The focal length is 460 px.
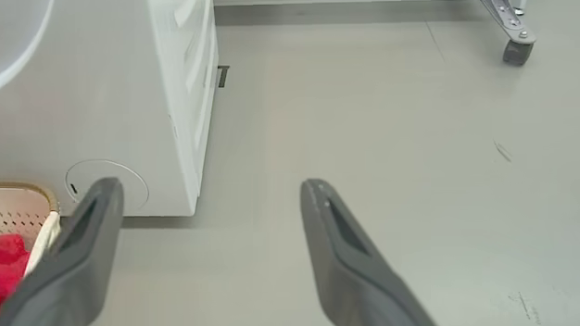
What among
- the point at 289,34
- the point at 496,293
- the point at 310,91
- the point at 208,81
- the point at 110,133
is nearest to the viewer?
the point at 110,133

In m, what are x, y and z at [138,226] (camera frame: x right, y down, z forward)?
(-0.205, 0.088, 0.597)

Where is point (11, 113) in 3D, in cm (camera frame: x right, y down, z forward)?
(-29.7, -5.3, 44.1)

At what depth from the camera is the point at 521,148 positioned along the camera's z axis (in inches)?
29.20

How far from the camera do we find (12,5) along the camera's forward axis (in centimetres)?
37.9

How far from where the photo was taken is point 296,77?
0.88m

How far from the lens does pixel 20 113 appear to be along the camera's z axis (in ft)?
1.45

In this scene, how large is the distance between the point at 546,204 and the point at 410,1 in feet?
2.00

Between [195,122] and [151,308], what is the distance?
0.24m

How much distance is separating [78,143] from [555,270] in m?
0.56

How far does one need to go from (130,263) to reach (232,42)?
0.58 metres

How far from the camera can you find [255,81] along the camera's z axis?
0.87m

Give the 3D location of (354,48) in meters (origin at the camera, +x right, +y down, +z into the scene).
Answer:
(0.124, -0.230, 0.956)

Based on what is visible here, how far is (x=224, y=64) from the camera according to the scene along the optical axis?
2.980 ft

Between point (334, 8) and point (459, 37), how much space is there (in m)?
0.27

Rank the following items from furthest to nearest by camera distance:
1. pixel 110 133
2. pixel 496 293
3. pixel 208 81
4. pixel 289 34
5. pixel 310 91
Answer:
pixel 289 34 > pixel 310 91 > pixel 208 81 > pixel 496 293 > pixel 110 133

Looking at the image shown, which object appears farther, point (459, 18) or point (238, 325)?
point (459, 18)

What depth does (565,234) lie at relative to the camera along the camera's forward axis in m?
0.63

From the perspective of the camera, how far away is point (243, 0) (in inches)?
38.28

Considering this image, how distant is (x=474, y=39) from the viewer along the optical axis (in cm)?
98.3

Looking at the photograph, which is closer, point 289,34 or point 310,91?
point 310,91

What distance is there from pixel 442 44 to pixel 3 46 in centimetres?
81.2

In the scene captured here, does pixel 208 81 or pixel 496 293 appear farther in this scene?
pixel 208 81
